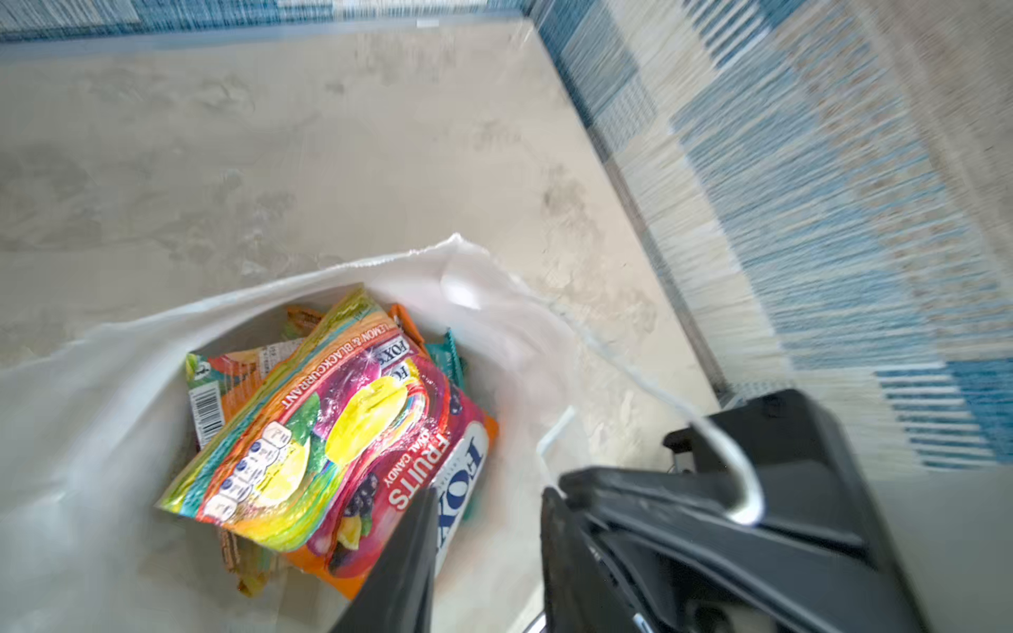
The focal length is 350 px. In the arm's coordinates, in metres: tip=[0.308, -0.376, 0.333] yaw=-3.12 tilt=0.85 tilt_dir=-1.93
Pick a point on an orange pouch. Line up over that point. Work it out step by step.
Orange pouch: pixel (470, 454)
Where the gripper would land: (397, 465)
Offset right in the image ≈ 0.045 m
Offset up in the image ≈ 0.003 m
Image right, in the arm's axes = (cos(yaw), sin(yaw)) = (cos(-3.12), sin(-3.12)) = (-1.000, -0.022)
Image up, in the arm's axes = (-sin(yaw), cos(yaw)) = (0.022, -1.000)
Move = offset right · image right + offset up · image up = 0.045 · (-1.000, -0.022) + 0.003 · (0.022, -1.000) = (-0.045, -0.004) m
Goal = tip + move = (0.308, -0.376) + (-0.045, -0.004) = (0.263, -0.380) m
Length of the move = √((-0.045)² + (-0.004)²) = 0.045 m
Already lined up (within 0.02 m)? 0.045 ≥ 0.02, so no
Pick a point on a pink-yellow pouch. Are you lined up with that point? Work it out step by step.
Pink-yellow pouch: pixel (307, 439)
Where the gripper would land: (397, 465)
Offset right in the image ≈ -0.049 m
Offset up in the image ≈ 0.014 m
Image right, in the arm's axes = (cos(yaw), sin(yaw)) = (cos(-3.12), sin(-3.12)) = (-1.000, -0.022)
Image up, in the arm's axes = (-sin(yaw), cos(yaw)) = (0.022, -1.000)
Move = offset right · image right + offset up · image up = -0.049 · (-1.000, -0.022) + 0.014 · (0.022, -1.000) = (0.049, -0.013) m
Goal = tip + move = (0.308, -0.376) + (0.049, -0.013) = (0.357, -0.389) m
Length of the move = √(0.049² + (-0.013)²) = 0.051 m
Lined up (within 0.02 m)? 0.051 ≥ 0.02, so no
